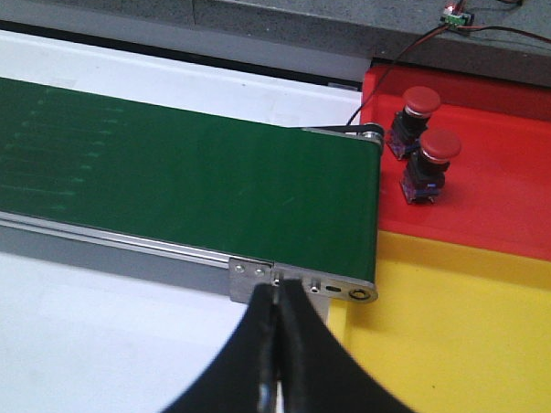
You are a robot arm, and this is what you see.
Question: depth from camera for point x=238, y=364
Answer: About 0.077 m.

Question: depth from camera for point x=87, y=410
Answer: About 0.336 m.

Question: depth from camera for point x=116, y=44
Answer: About 0.600 m.

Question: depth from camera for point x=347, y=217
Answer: About 0.370 m.

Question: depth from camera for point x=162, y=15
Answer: About 0.537 m.

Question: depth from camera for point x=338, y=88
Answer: About 0.583 m.

